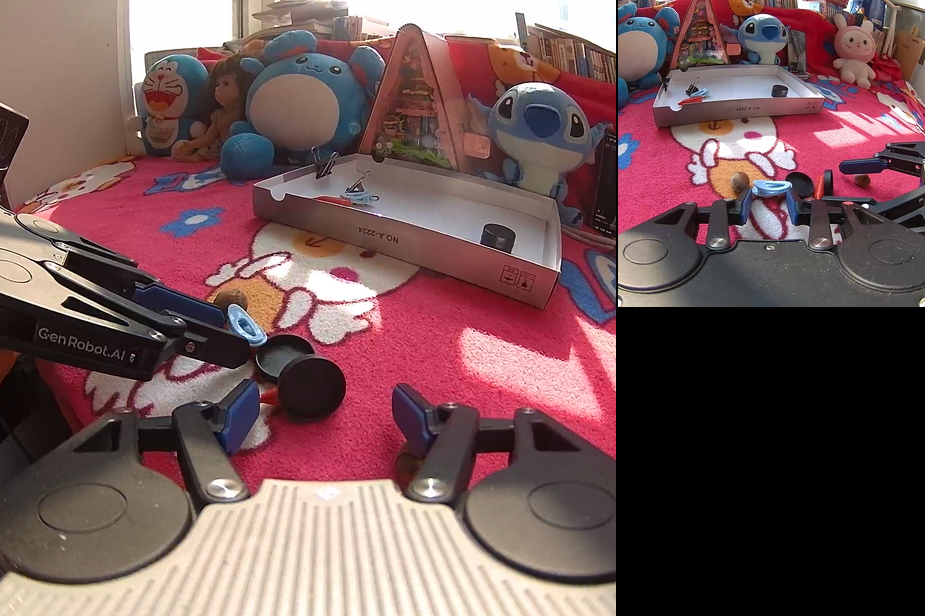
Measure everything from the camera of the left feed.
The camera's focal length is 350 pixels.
Along the camera's viewing axis, the upright black disc at (312, 388) is 0.157 metres out.
The surface at (167, 406) lies at roughly 0.172 metres from the camera.
Seen from the camera, the surface at (385, 440) lies at a depth of 0.157 metres.
The camera is separated from the surface at (136, 285) by 0.187 metres.
The distance between the lens and the surface at (317, 204) is 0.310 metres.
Of the surface at (587, 110) and the surface at (329, 443), the more remote from the camera is the surface at (587, 110).
Relative to the camera, the surface at (582, 204) sits at a depth of 0.381 metres.
